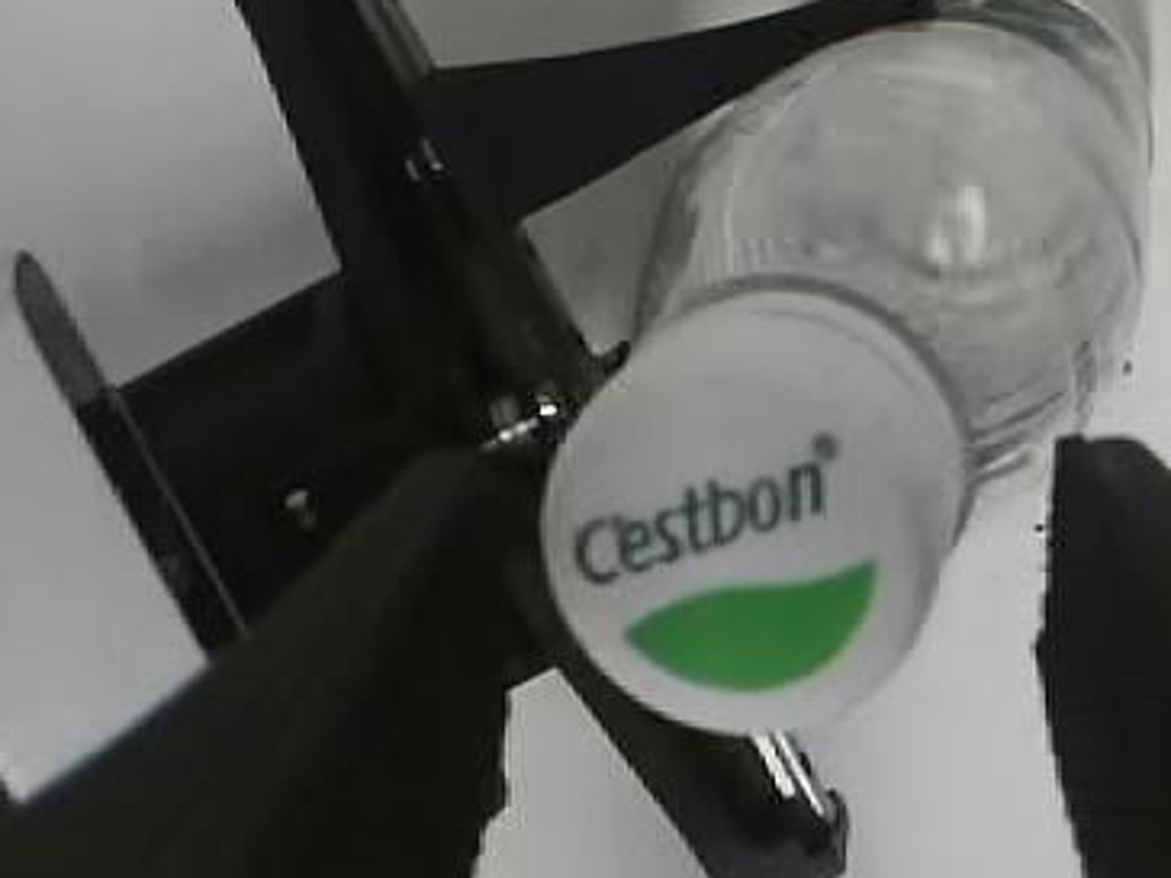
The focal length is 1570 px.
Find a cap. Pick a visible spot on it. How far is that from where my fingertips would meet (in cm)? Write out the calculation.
Where the fingertips would meet: pixel (777, 561), depth ~ 12.1 cm
Cap: pixel (760, 490), depth ~ 12.7 cm
Ahead = object depth - fingertip depth = 12.7 - 12.1 = 0.6 cm
Right of the fingertips ~ -0.1 cm
Down from the fingertips ~ -0.5 cm
Straight-line distance = sqrt(ahead**2 + right**2 + down**2) = sqrt(0.6**2 + (-0.1)**2 + (-0.5)**2) = 0.8 cm
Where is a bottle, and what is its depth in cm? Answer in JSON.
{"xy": [895, 258], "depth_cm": 16.1}
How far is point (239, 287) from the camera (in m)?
0.336
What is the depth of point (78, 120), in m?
0.334
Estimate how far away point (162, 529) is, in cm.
17.0
